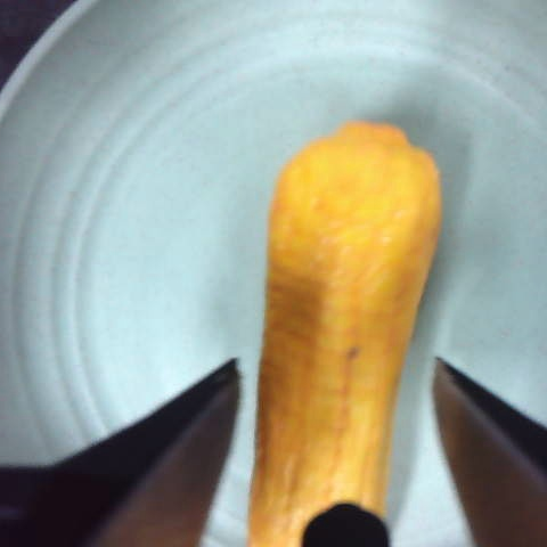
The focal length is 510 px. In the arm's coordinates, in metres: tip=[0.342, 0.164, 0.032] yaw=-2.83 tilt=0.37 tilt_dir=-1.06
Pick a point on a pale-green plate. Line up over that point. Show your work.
Pale-green plate: at (100, 228)
Where the gripper would land: (336, 371)
Error right in the image ≈ -0.070 m
Error up in the image ≈ 0.037 m
Image right, in the arm's axes = (cos(yaw), sin(yaw)) = (cos(-2.83), sin(-2.83)) = (-0.952, -0.307)
Image up, in the arm's axes = (-sin(yaw), cos(yaw)) = (0.307, -0.952)
Move = error right · image right + error up · image up = -0.070 · (-0.952, -0.307) + 0.037 · (0.307, -0.952) = (0.078, -0.014) m
Target = tip + move = (0.342, 0.164) + (0.078, -0.014) = (0.420, 0.150) m
Length of the move = √(0.078² + (-0.014)²) = 0.079 m
Lined up already (within 0.02 m)? 0.079 ≥ 0.02, so no
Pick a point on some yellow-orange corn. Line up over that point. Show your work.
Yellow-orange corn: at (345, 342)
Where the gripper would land: (336, 371)
Error right in the image ≈ 0.002 m
Error up in the image ≈ 0.011 m
Image right, in the arm's axes = (cos(yaw), sin(yaw)) = (cos(-2.83), sin(-2.83)) = (-0.952, -0.307)
Image up, in the arm's axes = (-sin(yaw), cos(yaw)) = (0.307, -0.952)
Move = error right · image right + error up · image up = 0.002 · (-0.952, -0.307) + 0.011 · (0.307, -0.952) = (0.001, -0.011) m
Target = tip + move = (0.342, 0.164) + (0.001, -0.011) = (0.343, 0.153) m
Length of the move = √(0.001² + (-0.011)²) = 0.011 m
Lined up already (within 0.02 m)? 0.011 < 0.02, so yes
